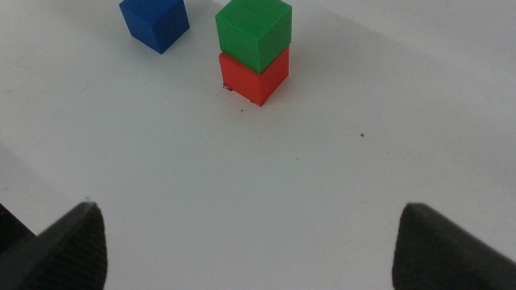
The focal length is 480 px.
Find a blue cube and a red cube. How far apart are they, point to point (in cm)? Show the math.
Blue cube: at (153, 6), depth ≈ 50.7 cm
Red cube: at (252, 85), depth ≈ 46.4 cm
Offset in the image plane ≈ 13.2 cm
Depth offset = 50.7 - 46.4 = 4.3 cm
Straight-line distance = √(offset in the image plane² + depth offset²) = √(13.2² + 4.3²) = 13.9 cm
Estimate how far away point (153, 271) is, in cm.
40.3
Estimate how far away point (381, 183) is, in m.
0.43
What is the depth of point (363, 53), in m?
0.51
